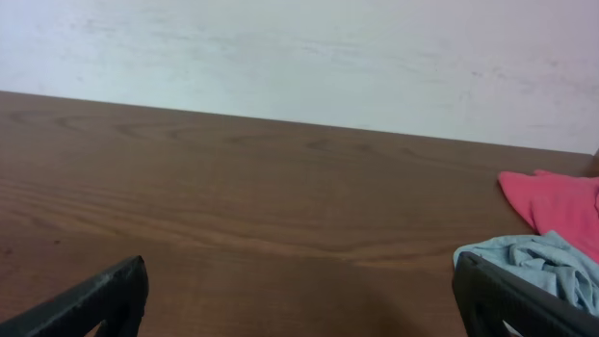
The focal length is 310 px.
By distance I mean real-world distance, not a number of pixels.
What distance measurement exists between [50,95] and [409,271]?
733 millimetres

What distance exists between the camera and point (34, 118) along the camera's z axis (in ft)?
1.741

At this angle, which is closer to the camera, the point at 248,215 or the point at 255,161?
the point at 248,215

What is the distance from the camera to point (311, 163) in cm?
48.5

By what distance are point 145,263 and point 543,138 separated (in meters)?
0.702

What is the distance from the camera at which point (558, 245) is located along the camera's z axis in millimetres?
307

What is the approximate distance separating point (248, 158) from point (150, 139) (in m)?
0.171

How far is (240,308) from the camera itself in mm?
267

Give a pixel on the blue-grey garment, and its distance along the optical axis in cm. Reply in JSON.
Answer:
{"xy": [546, 267], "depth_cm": 29.2}

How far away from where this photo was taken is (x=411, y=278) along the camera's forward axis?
311 mm

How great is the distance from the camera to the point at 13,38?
0.571 m

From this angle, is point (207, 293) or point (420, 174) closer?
point (207, 293)

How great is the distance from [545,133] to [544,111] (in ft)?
0.155

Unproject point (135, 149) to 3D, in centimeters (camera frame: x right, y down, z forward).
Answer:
(-25.1, -2.9, 47.3)

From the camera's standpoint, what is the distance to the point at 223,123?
1.897ft

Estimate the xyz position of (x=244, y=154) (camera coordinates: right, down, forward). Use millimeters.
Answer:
(-87, -22, 490)

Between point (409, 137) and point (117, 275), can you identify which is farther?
point (409, 137)

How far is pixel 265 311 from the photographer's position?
267 millimetres

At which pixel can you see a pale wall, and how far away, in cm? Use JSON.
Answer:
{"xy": [300, 42], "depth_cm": 54.1}
